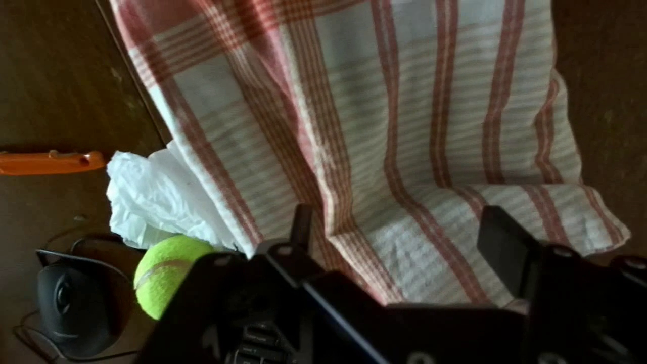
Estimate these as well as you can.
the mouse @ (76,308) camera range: 31.5 cm
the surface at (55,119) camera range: 26.7 cm
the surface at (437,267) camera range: 19.8 cm
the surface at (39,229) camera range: 31.6 cm
